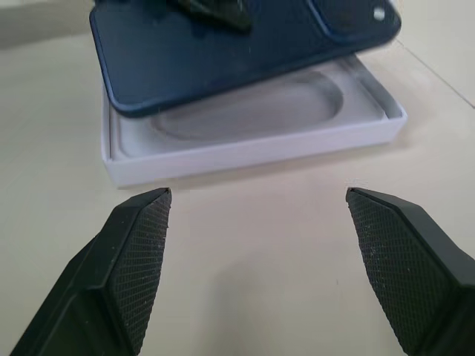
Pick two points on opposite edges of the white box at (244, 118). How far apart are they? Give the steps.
Physical size ~ 19.5 cm
Endpoints: (101, 142), (390, 94)
Size in pixels = sqrt((390 - 101)**2 + (142 - 94)**2) = 293 px
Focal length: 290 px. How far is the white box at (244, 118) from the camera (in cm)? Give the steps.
Distance from the camera = focal length * physical size / size in pixels = 290 * 19.5 / 293 = 19.3 cm
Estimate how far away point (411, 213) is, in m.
0.072
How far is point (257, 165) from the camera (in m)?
0.187
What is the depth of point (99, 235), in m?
0.067
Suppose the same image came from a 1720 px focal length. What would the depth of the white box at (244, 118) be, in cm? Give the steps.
Distance from the camera = focal length * physical size / size in pixels = 1720 * 19.5 / 293 = 114.5 cm
